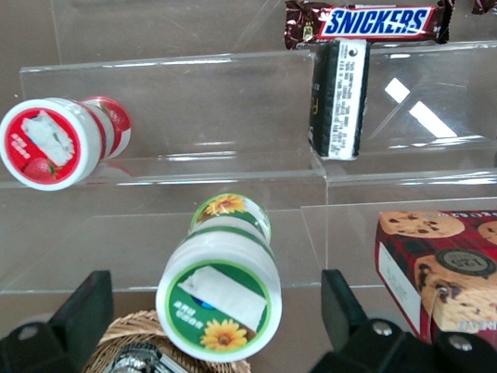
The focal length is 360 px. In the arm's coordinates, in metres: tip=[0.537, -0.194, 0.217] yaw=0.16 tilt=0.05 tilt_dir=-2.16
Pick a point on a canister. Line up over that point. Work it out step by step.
Canister: pixel (220, 290)
Going straight down, the gripper lands at: (218, 273)
Error right in the image ≈ 0.001 m
Error up in the image ≈ -0.004 m
Image right, in the arm's axes = (cos(yaw), sin(yaw)) = (cos(0.16), sin(0.16)) = (0.987, 0.159)
Image up, in the arm's axes = (-sin(yaw), cos(yaw)) = (-0.159, 0.987)
Move = error right * image right + error up * image up = 0.001 * (0.987, 0.159) + (-0.004) * (-0.159, 0.987) = (0.002, -0.004) m
New position = tip + move = (0.537, -0.194) + (0.002, -0.004) = (0.539, -0.198) m
Distance to move = sqrt(0.002^2 + (-0.004)^2) = 0.004 m
Already lined up (within 0.02 m)? 0.004 < 0.02, so yes
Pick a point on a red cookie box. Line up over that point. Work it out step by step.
Red cookie box: pixel (459, 276)
Going straight down, the gripper lands at: (218, 273)
Error right in the image ≈ 0.105 m
Error up in the image ≈ -0.004 m
Image right, in the arm's axes = (cos(yaw), sin(yaw)) = (cos(0.16), sin(0.16)) = (0.987, 0.159)
Image up, in the arm's axes = (-sin(yaw), cos(yaw)) = (-0.159, 0.987)
Move = error right * image right + error up * image up = 0.105 * (0.987, 0.159) + (-0.004) * (-0.159, 0.987) = (0.104, 0.013) m
New position = tip + move = (0.537, -0.194) + (0.104, 0.013) = (0.641, -0.181) m
Distance to move = sqrt(0.104^2 + 0.013^2) = 0.105 m
Already lined up (within 0.02 m)? 0.105 >= 0.02, so no
